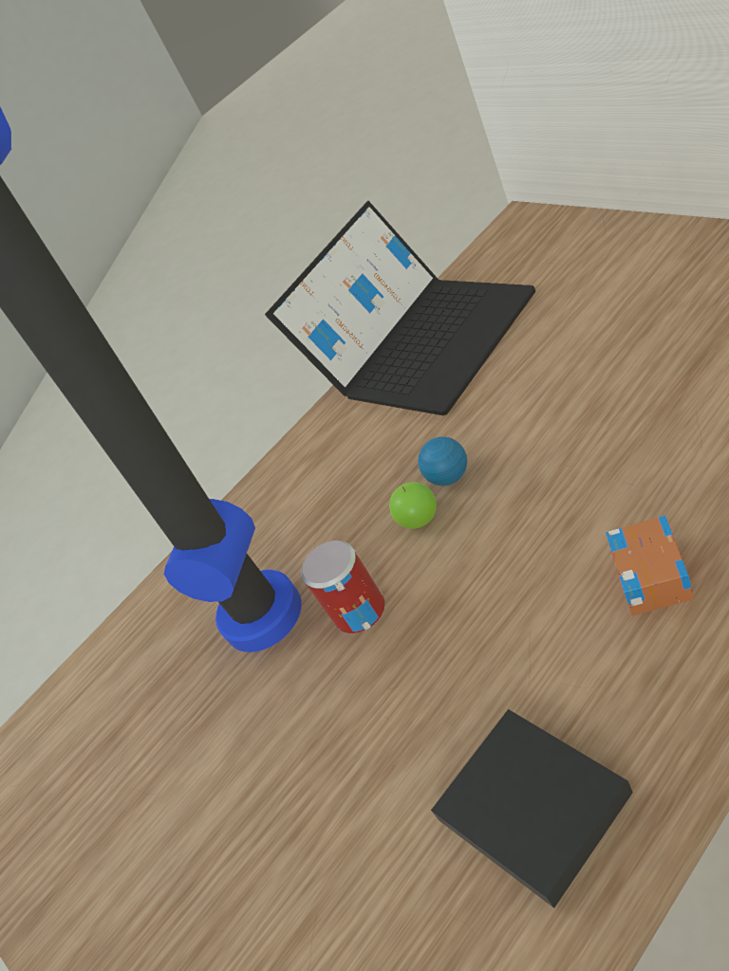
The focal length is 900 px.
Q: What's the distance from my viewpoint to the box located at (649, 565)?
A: Depth: 101.2 cm.
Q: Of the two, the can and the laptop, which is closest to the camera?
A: Pretty sure it's the can.
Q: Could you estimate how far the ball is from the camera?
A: Approximately 124.4 cm.
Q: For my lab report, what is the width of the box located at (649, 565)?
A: 7.1 cm, roughly.
